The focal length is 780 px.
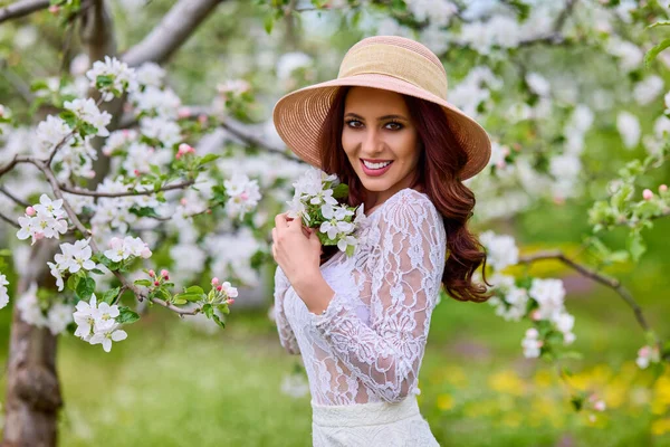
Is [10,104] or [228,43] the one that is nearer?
[10,104]

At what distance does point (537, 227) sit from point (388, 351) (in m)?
11.5

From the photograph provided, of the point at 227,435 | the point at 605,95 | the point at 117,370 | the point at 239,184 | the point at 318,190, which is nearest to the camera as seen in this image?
the point at 318,190

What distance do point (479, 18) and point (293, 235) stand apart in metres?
2.52

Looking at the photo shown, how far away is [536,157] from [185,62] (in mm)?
4417

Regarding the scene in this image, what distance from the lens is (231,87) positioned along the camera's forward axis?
11.3 feet

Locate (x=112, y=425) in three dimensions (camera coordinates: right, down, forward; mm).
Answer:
(-1598, 1446, 5605)

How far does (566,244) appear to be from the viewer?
13484 mm

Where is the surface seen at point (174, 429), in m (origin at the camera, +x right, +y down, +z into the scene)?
(-1.11, 1.43, 5.41)

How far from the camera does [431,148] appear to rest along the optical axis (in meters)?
2.00

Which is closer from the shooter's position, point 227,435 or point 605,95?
point 227,435

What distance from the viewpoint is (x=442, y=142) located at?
2010 mm

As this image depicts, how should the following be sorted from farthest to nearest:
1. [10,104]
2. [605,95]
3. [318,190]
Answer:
[605,95], [10,104], [318,190]

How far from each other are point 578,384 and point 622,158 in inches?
245

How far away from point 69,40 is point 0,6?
655 millimetres

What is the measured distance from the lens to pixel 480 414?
556 cm

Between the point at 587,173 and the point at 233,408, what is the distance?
321 cm

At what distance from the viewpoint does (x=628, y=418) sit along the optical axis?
534 cm

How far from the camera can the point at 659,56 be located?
4.14 metres

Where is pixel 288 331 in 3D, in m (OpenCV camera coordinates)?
(-0.14, 0.33, 2.36)

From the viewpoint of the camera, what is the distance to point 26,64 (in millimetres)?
6777

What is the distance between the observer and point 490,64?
3754mm
